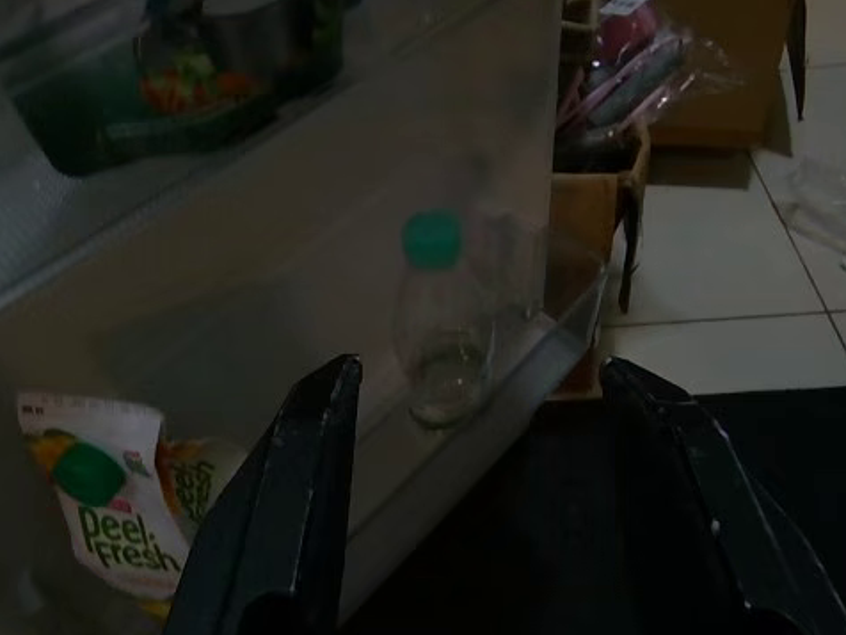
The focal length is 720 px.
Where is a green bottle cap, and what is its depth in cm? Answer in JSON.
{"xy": [434, 239], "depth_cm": 37.9}
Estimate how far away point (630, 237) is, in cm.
77.3
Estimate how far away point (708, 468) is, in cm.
8.0
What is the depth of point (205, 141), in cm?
21.1
